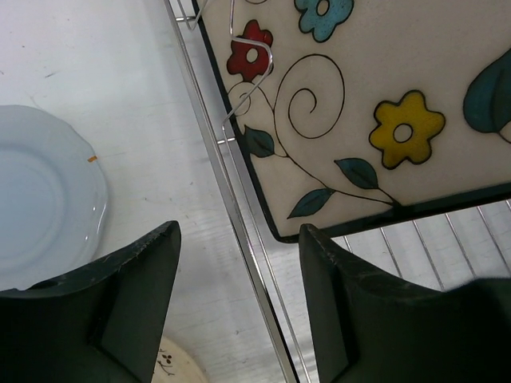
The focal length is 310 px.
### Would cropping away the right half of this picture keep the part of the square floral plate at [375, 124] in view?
no

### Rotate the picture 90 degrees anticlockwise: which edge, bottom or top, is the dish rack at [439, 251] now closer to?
top

